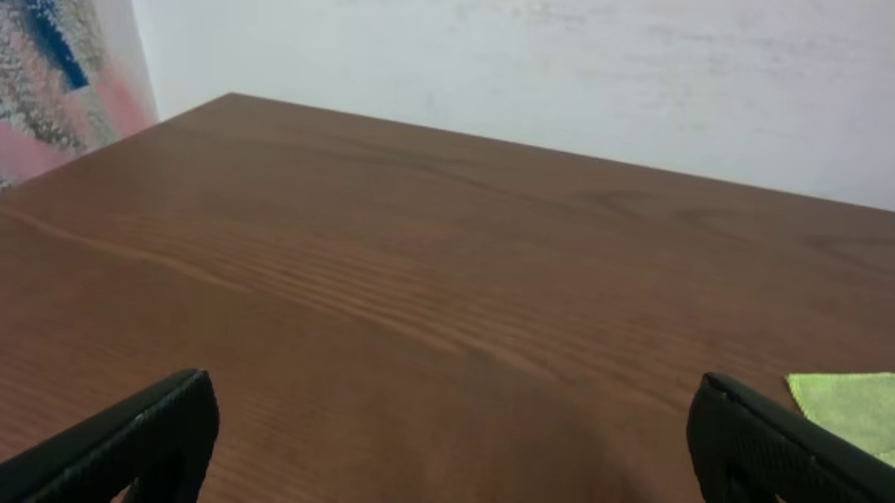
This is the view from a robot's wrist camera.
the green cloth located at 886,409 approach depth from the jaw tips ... 0.156 m
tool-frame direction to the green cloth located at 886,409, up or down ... down
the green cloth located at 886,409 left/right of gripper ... right
